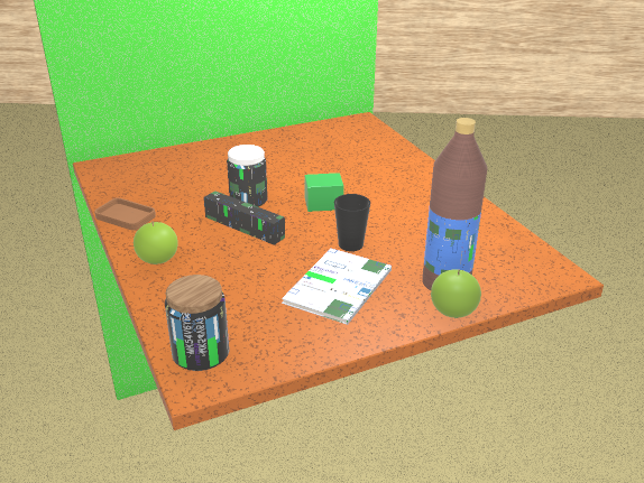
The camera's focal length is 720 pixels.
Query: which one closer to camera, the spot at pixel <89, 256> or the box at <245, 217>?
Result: The box at <245, 217>
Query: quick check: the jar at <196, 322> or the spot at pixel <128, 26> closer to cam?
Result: The jar at <196, 322>
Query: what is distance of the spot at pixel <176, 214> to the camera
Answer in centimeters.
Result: 152 centimetres
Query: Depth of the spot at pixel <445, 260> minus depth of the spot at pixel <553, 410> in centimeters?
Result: -86 centimetres
